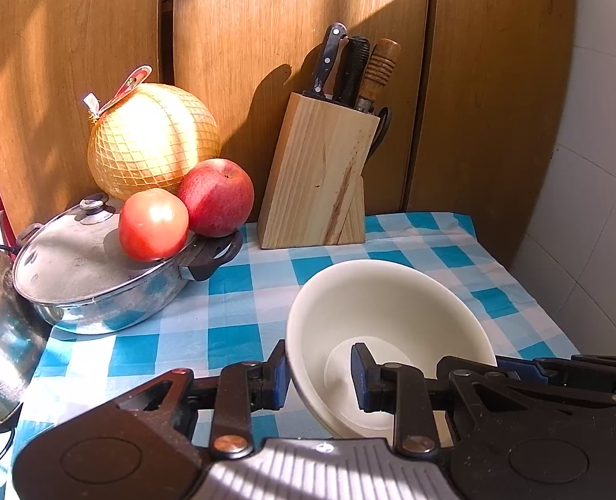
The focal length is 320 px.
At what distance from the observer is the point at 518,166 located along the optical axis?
0.55m

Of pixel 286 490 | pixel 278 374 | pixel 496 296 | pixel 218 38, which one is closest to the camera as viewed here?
pixel 286 490

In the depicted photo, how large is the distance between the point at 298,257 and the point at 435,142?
0.30m

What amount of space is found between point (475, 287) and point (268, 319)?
0.28 m

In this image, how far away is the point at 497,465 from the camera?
0.143 ft

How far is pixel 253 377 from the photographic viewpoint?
3.86 inches

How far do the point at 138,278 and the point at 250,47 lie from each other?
32.1 cm

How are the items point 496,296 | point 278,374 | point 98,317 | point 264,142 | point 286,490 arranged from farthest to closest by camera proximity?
point 264,142 → point 496,296 → point 98,317 → point 278,374 → point 286,490

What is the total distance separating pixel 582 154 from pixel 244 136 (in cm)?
65.5

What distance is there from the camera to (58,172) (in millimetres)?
396

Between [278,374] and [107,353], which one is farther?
[107,353]

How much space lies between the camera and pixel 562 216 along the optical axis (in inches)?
21.29

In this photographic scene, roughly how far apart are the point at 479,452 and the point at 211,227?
0.30 meters

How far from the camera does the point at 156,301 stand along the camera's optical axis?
11.68 inches

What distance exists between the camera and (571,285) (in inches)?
20.51

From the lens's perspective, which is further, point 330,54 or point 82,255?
point 330,54

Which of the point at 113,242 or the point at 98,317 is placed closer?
the point at 98,317

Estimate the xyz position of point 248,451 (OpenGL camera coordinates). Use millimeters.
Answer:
(-13, -41, -56)

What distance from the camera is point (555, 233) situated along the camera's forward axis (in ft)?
1.85

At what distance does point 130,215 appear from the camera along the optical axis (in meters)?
0.24

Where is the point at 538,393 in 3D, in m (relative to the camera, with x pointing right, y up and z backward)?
(0.077, -0.047, -0.079)

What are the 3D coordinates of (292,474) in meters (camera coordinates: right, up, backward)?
(-0.003, -0.042, -0.049)

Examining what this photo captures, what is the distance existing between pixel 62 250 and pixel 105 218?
2.51 inches
